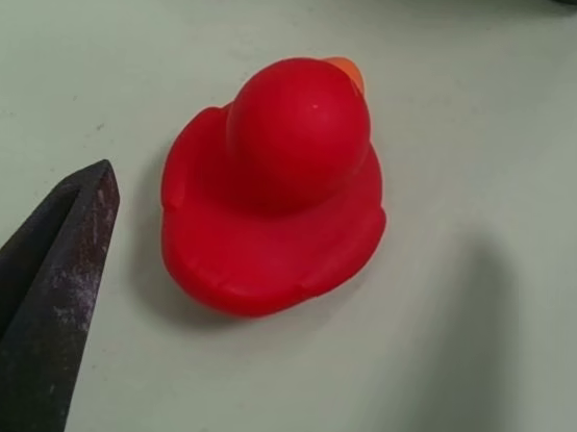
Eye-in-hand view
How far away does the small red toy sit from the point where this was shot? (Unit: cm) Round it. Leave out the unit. 12
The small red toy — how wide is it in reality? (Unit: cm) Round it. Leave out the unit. 4
